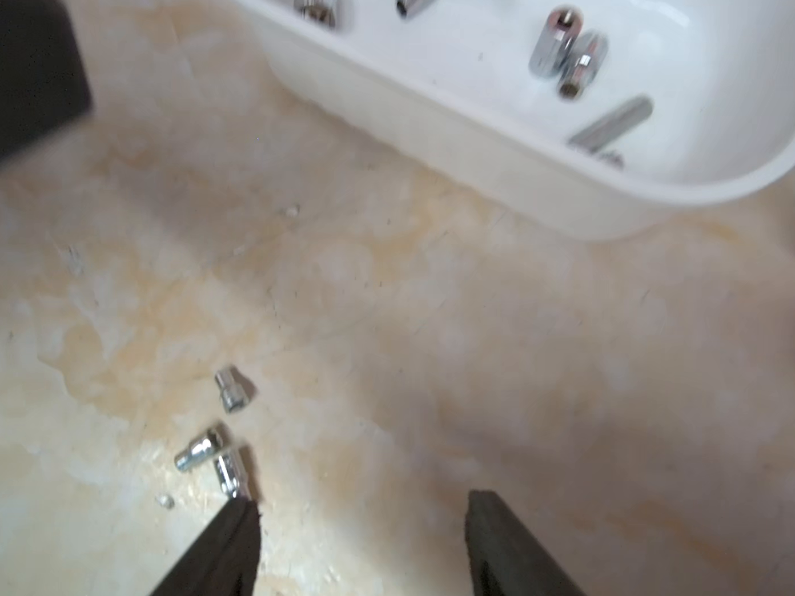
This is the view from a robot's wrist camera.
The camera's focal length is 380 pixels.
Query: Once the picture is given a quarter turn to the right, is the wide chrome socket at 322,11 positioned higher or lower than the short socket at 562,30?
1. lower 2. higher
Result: 2. higher
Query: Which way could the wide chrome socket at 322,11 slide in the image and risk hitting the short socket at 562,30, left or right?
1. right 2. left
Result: 1. right
